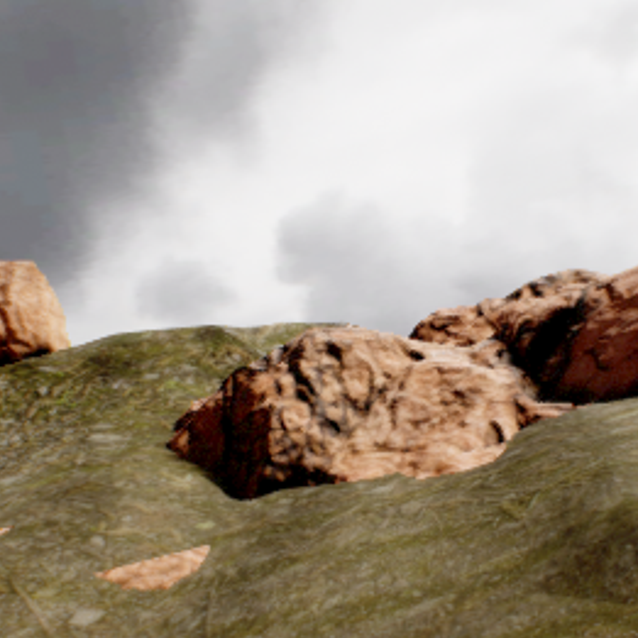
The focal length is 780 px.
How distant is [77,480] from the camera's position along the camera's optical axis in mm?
29393

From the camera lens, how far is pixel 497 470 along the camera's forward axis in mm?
20604

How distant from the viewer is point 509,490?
1824 centimetres

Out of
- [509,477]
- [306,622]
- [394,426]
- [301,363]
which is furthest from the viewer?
[301,363]

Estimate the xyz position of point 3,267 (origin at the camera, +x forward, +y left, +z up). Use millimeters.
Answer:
(60168, 22370, 3186)

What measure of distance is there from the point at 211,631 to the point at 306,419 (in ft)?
44.3

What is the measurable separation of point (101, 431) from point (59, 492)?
10.5 m

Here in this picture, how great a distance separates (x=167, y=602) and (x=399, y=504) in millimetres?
6260

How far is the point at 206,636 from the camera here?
609 inches

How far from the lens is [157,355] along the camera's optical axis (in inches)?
2004

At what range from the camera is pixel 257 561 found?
63.4 feet

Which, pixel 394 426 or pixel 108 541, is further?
pixel 394 426

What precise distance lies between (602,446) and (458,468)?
459 centimetres

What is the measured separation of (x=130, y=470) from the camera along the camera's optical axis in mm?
29846

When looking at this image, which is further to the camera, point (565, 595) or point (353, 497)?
point (353, 497)

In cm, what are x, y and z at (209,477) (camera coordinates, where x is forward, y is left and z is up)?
(2939, 401, -611)

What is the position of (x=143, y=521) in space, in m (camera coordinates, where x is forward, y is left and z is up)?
(24.60, 5.40, -6.47)

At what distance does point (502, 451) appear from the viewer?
74.4ft

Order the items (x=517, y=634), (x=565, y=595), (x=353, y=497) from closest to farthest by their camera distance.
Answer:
(x=517, y=634)
(x=565, y=595)
(x=353, y=497)

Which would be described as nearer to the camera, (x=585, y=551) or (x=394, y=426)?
(x=585, y=551)

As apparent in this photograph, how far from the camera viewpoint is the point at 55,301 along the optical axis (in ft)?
203

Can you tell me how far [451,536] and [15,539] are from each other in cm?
1416

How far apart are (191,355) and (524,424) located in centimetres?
2879
